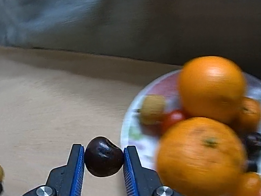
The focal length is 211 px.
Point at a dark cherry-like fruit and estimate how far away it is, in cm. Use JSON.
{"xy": [104, 160], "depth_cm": 11.4}
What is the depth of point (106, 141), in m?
0.120
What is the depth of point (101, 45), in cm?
27.4
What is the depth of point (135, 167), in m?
0.098
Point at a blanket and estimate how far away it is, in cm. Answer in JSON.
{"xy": [31, 121], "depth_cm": 26.4}
